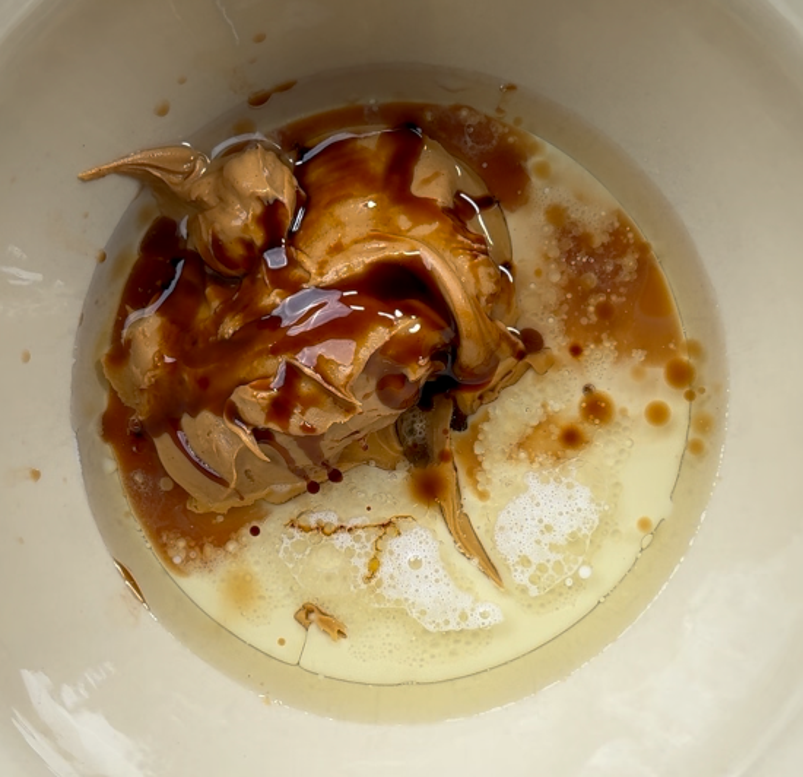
The wet ingredient mixture is at a depth of 217 mm.
The distance from the camera to the scoop of peanut butter is 212 mm.
Measured from the camera, the surface at (282, 640) is 238 mm away.
The wet ingredient mixture at pixel (394, 389) and the scoop of peanut butter at pixel (310, 311) are 22 mm apart.
Measured from the camera, the surface at (685, 27) is 204 mm away.
